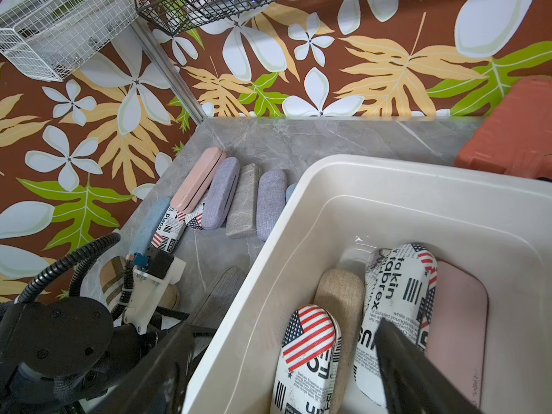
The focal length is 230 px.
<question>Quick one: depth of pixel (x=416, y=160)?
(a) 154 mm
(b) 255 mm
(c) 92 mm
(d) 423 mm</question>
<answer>(d)</answer>
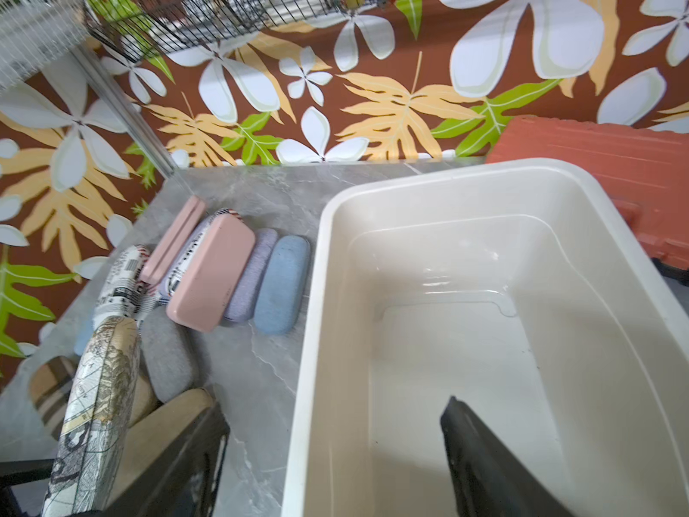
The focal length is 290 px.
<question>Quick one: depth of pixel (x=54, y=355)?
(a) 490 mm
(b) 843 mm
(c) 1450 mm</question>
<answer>(a)</answer>
